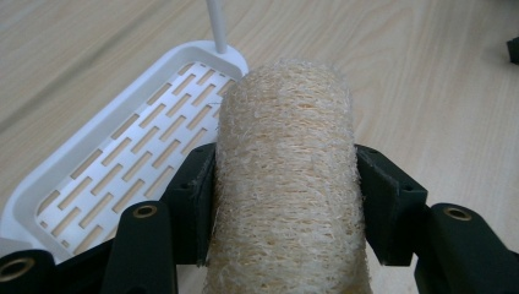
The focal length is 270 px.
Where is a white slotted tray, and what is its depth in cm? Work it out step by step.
Location: (110, 169)
Edge pixels: (30, 243), (240, 55)
Size in pixels = sqrt((240 - 30)^2 + (243 - 55)^2) = 282 px
Physical size: about 15.4 cm
Distance = focal length * physical size / size in pixels = 270 * 15.4 / 282 = 14.7 cm
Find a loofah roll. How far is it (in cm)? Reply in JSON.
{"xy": [289, 241], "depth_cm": 5.4}
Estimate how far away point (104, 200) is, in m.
0.150
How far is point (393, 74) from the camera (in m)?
0.194
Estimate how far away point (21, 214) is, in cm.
13.7
